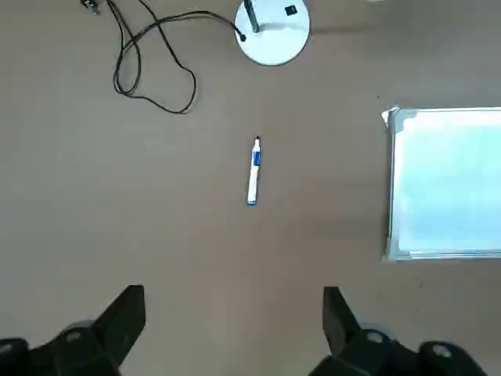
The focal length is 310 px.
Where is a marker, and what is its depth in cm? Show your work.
Location: (256, 150)
Edge pixels: (251, 205), (257, 136)
Apparent size = sqrt((257 - 251)**2 + (205 - 136)**2) = 69 px
Real size ~ 13.6 cm
Depth = focal length * real size / apparent size = 310 * 13.6 / 69 = 61.1 cm
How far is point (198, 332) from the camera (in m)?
0.65
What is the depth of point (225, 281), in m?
0.64
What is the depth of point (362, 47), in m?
0.57
